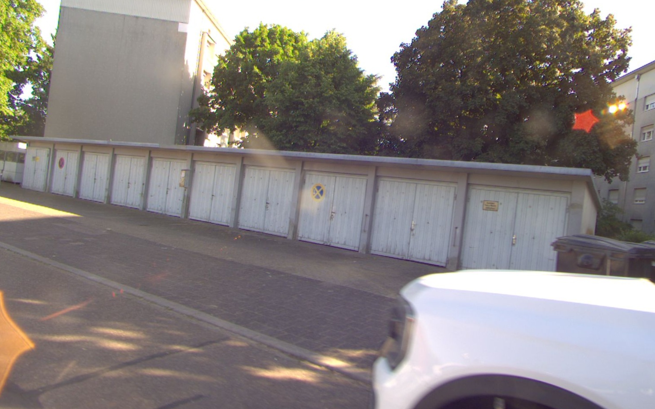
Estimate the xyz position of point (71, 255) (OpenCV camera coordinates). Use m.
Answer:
(-4.73, 0.90, 8.53)

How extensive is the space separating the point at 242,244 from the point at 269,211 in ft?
9.52

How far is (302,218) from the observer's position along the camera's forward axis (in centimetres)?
1484

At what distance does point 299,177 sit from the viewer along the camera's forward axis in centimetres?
1485

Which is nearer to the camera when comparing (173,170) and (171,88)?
(173,170)

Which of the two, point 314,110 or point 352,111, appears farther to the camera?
point 352,111

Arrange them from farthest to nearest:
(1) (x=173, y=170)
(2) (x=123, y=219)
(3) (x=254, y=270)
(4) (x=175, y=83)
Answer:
(4) (x=175, y=83)
(1) (x=173, y=170)
(2) (x=123, y=219)
(3) (x=254, y=270)

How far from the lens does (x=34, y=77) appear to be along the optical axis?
51.0 metres

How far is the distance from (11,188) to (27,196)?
17.7 ft

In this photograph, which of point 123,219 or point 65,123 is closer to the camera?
point 123,219

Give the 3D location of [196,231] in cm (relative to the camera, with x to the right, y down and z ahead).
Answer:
(-436, 86, 1504)

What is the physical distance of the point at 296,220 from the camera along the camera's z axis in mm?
14882

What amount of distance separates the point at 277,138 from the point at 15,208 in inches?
578

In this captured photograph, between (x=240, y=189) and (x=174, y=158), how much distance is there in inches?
161

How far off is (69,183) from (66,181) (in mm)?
343

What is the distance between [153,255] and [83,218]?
6764 mm

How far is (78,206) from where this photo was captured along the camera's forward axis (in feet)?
63.4

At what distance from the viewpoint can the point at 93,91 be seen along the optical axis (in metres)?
37.3

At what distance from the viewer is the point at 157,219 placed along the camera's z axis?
17.4m

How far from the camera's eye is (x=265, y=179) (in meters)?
15.9

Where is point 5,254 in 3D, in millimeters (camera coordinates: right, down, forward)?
(-5452, 816, 7889)

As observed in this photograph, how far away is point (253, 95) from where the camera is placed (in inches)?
1293

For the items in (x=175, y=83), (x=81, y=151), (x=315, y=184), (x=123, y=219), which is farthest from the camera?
(x=175, y=83)
